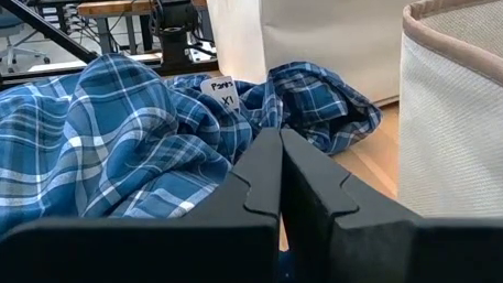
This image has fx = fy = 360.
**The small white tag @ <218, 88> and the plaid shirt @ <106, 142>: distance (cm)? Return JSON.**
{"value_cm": 15.0}

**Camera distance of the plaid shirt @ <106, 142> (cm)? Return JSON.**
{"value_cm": 21.1}

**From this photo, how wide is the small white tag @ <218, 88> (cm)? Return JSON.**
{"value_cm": 3.6}

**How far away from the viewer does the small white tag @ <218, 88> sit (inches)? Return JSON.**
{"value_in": 13.6}

